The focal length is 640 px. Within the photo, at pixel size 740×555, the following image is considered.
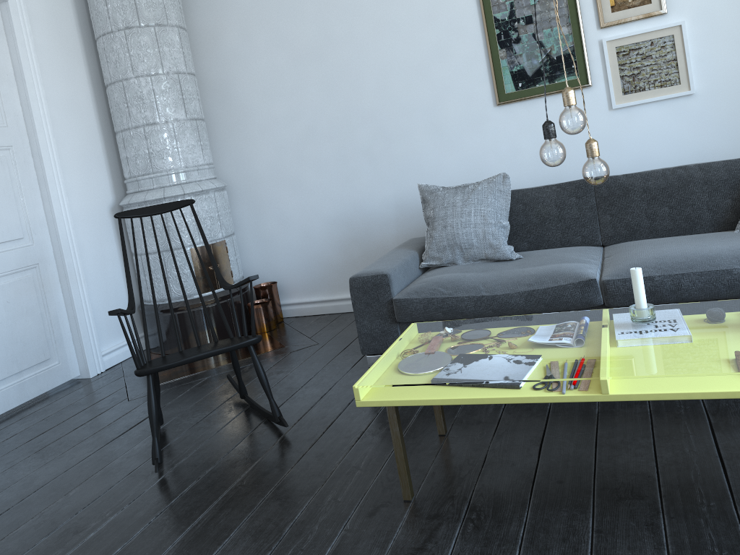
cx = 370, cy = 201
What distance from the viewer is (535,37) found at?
3.80 meters

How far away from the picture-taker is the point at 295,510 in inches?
79.0

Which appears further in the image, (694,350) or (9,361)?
(694,350)

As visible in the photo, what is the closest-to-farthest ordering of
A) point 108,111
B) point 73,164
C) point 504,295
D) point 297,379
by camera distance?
point 504,295 < point 297,379 < point 73,164 < point 108,111

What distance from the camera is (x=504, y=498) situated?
73.3 inches

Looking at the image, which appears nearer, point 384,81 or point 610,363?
point 384,81

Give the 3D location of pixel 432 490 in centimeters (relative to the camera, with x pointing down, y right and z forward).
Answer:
(90, 19, 198)

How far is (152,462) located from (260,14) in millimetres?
3035

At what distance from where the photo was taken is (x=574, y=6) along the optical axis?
145 inches

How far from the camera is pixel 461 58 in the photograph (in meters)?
3.97

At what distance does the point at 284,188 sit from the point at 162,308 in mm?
1145

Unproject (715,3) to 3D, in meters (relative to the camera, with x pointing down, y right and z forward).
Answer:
(-1.07, 1.87, 3.45)

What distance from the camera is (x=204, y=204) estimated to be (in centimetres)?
423

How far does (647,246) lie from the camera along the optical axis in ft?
10.1

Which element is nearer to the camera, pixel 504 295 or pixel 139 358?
pixel 139 358

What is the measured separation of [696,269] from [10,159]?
3.69 meters

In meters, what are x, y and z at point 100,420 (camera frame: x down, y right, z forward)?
(1.09, -1.34, 3.16)

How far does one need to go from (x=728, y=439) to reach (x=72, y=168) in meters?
3.83

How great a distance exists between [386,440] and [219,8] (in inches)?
131

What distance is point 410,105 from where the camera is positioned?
412 centimetres

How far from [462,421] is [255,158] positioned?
2.72 m

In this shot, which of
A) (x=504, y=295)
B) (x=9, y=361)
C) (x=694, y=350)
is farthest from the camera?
(x=694, y=350)

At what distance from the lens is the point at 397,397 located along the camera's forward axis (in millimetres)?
1842
